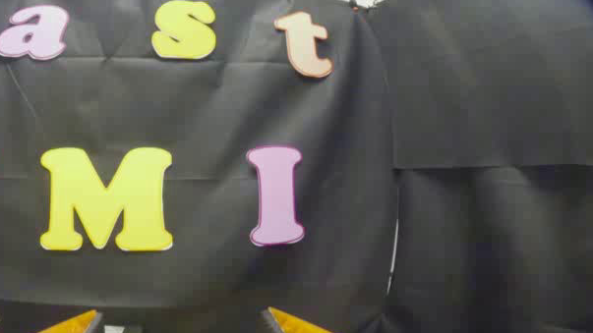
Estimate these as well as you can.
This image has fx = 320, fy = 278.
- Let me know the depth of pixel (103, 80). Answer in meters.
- 0.726 meters.
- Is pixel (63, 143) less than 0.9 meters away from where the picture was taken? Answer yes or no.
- Yes.
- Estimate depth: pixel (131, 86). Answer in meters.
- 0.763 meters.
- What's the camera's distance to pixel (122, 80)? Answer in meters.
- 0.752 meters.
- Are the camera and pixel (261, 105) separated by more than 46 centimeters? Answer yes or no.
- Yes.
